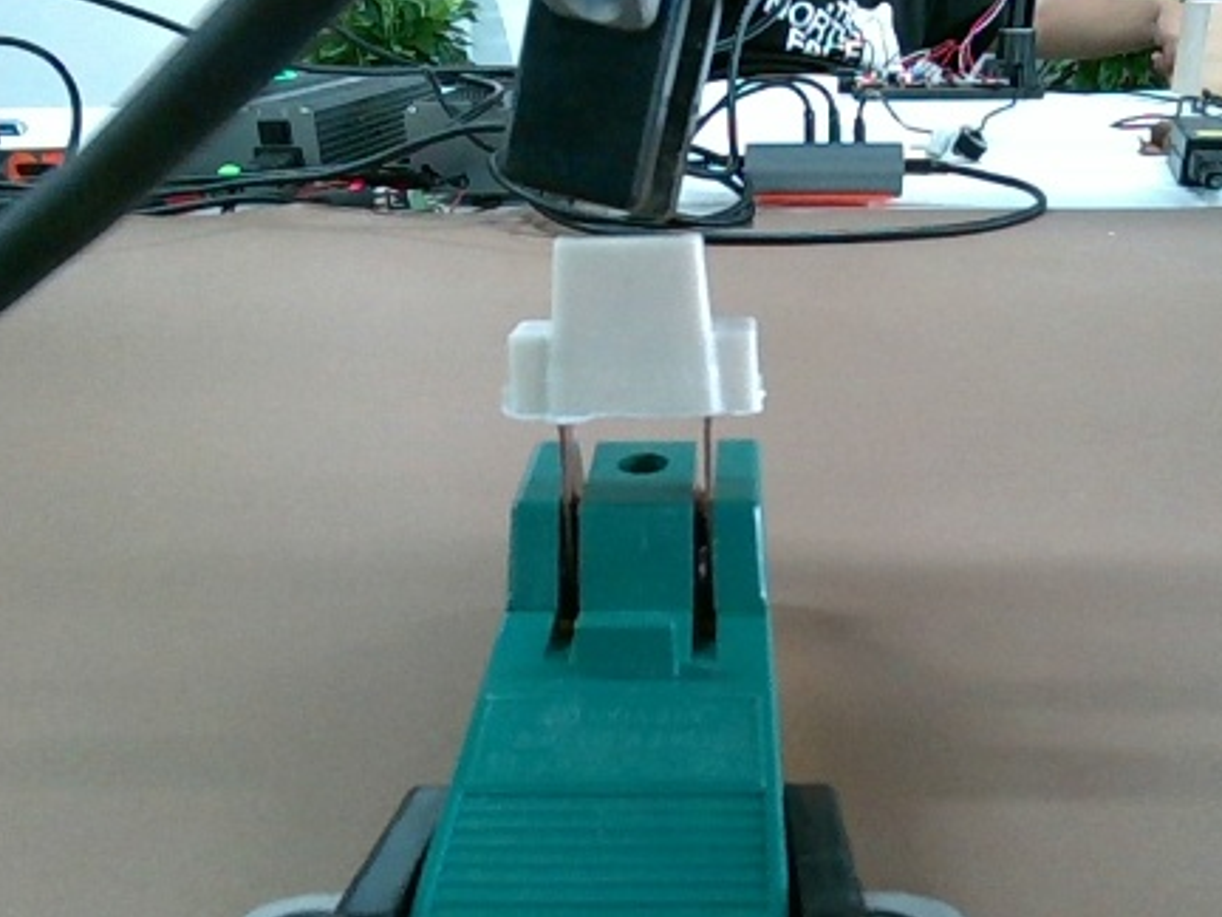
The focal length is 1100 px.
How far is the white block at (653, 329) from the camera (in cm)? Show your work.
True size ≈ 3.7 cm
Opposite edges: (516, 329), (753, 329)
Size in pixels = 753 - 516 = 237 px
Depth = focal length * true size / size in pixels = 1100 * 3.7 / 237 = 17.2 cm
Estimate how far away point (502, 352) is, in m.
0.400
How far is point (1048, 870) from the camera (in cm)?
16.8
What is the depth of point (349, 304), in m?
0.462
